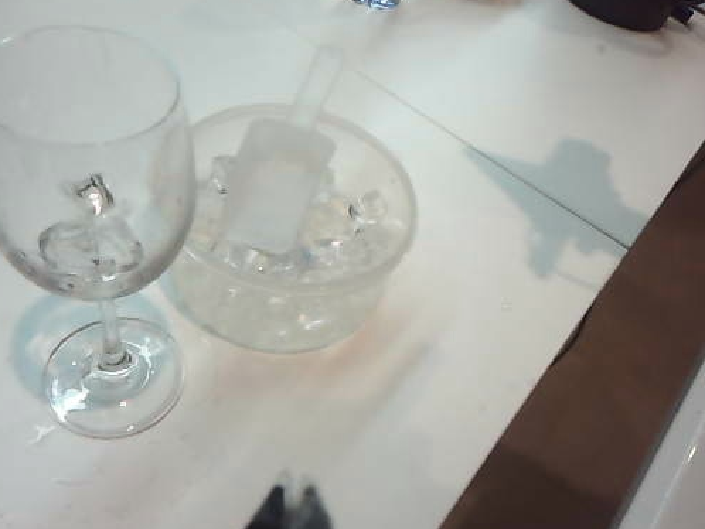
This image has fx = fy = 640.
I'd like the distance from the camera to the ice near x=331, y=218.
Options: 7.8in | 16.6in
16.6in
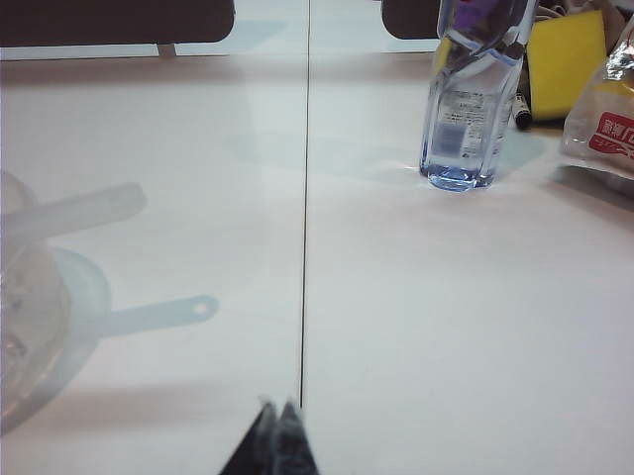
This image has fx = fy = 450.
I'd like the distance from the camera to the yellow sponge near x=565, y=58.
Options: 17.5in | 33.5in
17.5in
